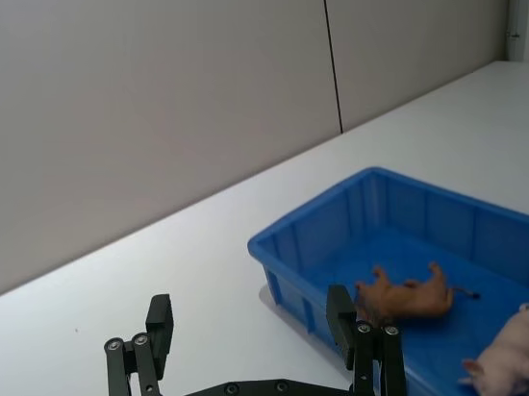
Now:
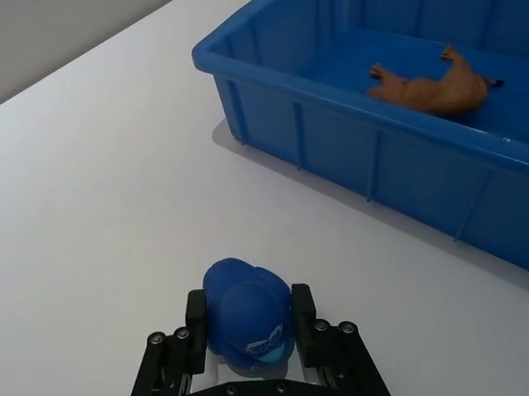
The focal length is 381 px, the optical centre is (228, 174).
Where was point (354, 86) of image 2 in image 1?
[367, 275]
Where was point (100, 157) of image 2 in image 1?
[182, 291]
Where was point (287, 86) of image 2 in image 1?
[294, 283]
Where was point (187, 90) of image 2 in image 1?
hidden
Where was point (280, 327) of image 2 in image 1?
out of view
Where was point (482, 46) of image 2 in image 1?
[471, 262]
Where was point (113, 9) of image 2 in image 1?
[215, 177]
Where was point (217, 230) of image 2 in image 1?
[244, 365]
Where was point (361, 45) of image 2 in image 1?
[382, 241]
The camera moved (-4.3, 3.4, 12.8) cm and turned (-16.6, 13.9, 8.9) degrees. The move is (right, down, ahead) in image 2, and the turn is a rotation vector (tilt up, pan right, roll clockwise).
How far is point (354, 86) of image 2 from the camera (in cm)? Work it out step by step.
In image 1: (367, 275)
Lens distortion: small
With the camera's turn undone = (367, 275) rotated by (16.6, -13.9, -8.9) degrees = (271, 146)
Shift in x = 271 - 354 = -83 px
Pixels from centre = 271 - 228 = 43 px
Depth = (focal length * move right - pixels from centre * move ahead) / shift = (381 * (-4.3) - 43 * 12.8) / (-83) = (-1638.3 - 550.4) / (-83) = -2188.7 / (-83) = 26.4 cm
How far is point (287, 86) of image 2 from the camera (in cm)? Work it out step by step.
In image 1: (294, 283)
Lens distortion: small
With the camera's turn undone = (294, 283) rotated by (16.6, -13.9, -8.9) degrees = (207, 165)
Shift in x = 207 - 287 = -80 px
Pixels from centre = 207 - 228 = -21 px
Depth = (focal length * move right - pixels from centre * move ahead) / shift = (381 * (-4.3) - (-21) * 12.8) / (-80) = (-1638.3 - (-268.8)) / (-80) = -1369.5 / (-80) = 17.1 cm
